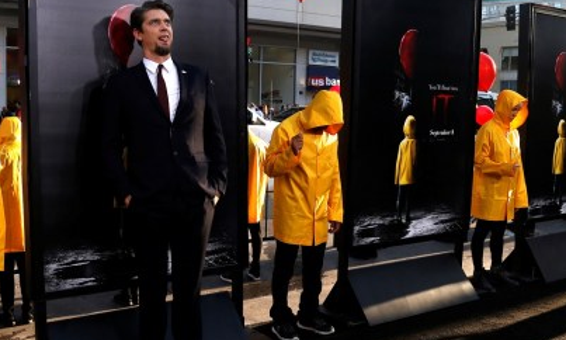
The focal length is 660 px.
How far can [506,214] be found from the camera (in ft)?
21.3

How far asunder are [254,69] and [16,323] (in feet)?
83.4

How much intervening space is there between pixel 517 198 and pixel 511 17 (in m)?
15.6

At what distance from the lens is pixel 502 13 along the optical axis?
54.6 m

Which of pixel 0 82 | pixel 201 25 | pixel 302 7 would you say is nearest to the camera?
pixel 201 25

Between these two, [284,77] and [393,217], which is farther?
[284,77]

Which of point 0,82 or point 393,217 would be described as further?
point 0,82

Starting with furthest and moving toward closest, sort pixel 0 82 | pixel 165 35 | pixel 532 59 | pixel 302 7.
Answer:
pixel 302 7 > pixel 0 82 > pixel 532 59 > pixel 165 35

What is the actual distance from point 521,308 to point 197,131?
3634 millimetres

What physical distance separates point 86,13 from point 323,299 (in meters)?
3.41

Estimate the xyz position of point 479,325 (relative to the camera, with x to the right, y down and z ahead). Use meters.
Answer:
(1.56, 1.23, 5.39)

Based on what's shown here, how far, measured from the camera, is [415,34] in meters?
5.53

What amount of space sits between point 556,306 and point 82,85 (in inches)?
177

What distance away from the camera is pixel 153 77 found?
12.0 ft

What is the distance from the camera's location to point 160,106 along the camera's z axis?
3.62m

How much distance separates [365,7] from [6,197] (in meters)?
3.14

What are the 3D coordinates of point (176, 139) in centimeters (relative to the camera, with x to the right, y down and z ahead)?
(-59, -17, 362)

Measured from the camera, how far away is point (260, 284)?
21.2 ft

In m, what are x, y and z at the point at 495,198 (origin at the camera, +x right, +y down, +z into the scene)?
(2.00, 0.27, 6.43)

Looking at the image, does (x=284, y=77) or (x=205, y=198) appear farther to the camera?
(x=284, y=77)

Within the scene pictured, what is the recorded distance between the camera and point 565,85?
23.7ft

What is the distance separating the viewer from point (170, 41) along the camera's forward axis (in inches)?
145

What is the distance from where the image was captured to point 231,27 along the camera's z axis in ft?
14.6
